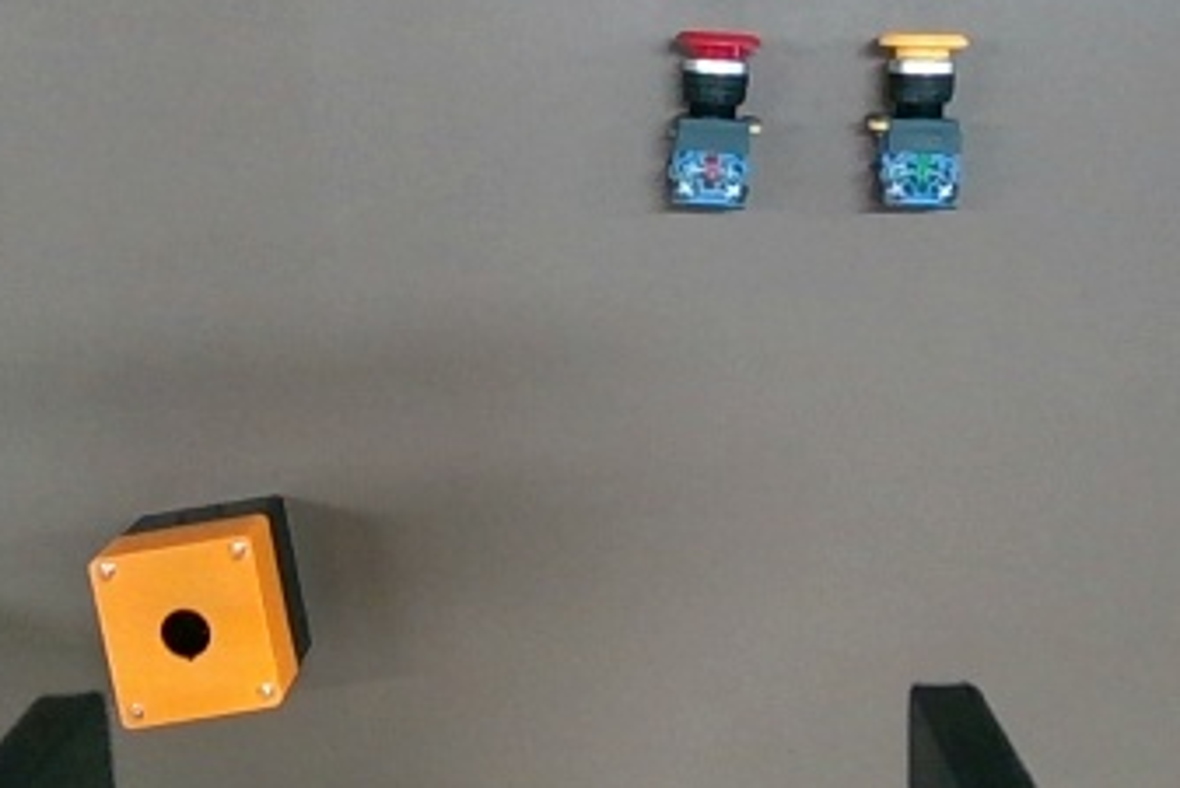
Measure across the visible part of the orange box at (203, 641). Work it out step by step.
Real size: about 8.8 cm
Opposite edges: (183, 514), (216, 714)
Apparent size = sqrt((216 - 183)^2 + (714 - 514)^2) = 203 px
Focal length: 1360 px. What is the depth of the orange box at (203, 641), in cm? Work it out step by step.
Depth = focal length * real size / apparent size = 1360 * 8.8 / 203 = 59.0 cm
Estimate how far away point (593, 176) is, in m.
0.625
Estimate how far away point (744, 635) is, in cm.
64.4
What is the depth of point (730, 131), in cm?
59.5
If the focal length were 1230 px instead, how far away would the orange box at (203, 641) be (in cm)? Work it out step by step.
Depth = focal length * real size / apparent size = 1230 * 8.8 / 203 = 53.3 cm
